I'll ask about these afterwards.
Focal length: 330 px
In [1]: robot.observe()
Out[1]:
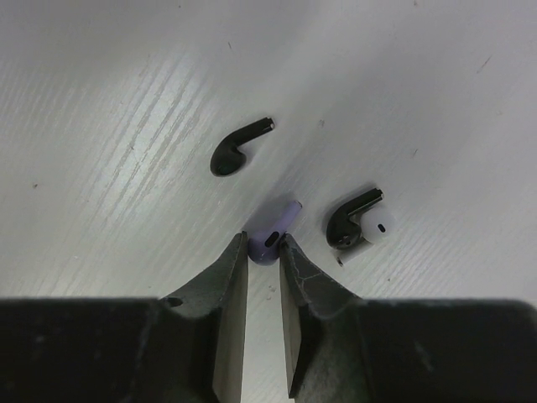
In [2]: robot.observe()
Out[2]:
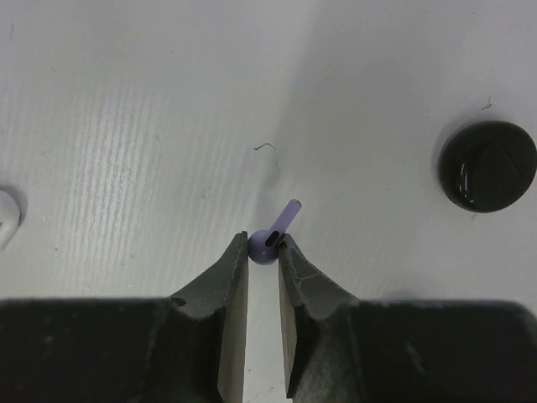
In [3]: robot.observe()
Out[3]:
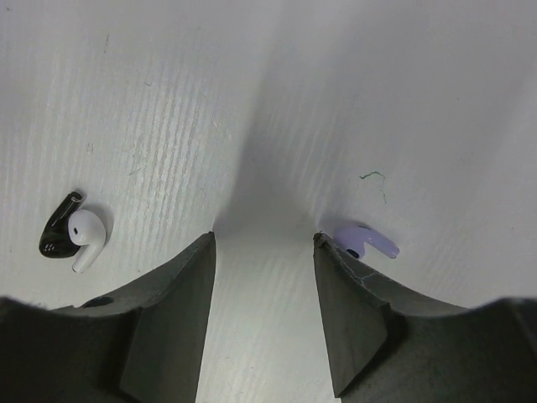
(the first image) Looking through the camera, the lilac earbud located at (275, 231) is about 14.6 cm away.
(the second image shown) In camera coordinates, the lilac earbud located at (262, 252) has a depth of 14.2 cm.
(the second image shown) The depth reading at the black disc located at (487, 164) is 16.6 cm.
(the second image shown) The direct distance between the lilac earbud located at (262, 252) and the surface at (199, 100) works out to 7.9 cm.
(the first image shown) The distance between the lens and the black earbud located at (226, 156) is 13.2 cm.
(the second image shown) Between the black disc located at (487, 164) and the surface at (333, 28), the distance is 10.4 cm.
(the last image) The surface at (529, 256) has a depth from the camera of 15.5 cm.
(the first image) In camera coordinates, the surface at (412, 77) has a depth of 13.4 cm.
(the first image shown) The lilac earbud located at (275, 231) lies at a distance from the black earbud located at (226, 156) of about 4.0 cm.
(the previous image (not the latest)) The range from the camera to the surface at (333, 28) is 15.7 cm.
